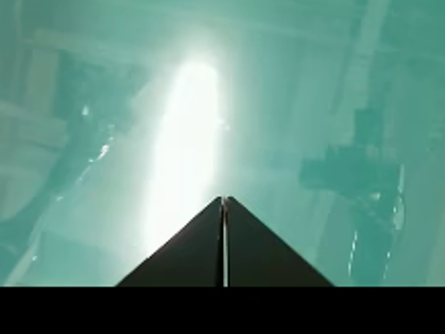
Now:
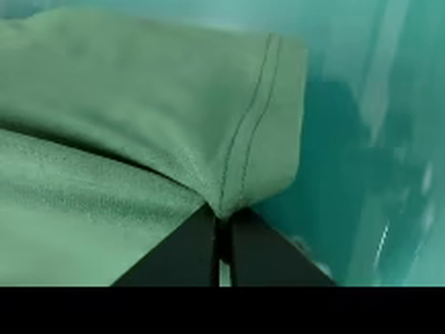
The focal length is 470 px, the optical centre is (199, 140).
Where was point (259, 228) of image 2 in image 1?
on the gripper
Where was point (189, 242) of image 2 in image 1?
on the gripper
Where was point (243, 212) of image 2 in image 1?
on the gripper
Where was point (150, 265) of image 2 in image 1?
on the gripper
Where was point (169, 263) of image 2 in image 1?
on the gripper
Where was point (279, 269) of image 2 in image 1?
on the gripper
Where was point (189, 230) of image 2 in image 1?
on the gripper
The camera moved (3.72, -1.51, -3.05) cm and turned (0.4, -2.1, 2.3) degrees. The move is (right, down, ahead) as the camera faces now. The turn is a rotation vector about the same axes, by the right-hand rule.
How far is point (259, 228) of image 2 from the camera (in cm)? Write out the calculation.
Match in image 1: it moves with the camera, so can't triangulate
Estimated depth ~ 13.6 cm
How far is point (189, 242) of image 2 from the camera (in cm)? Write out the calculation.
Match in image 1: it moves with the camera, so can't triangulate
Estimated depth ~ 12.7 cm
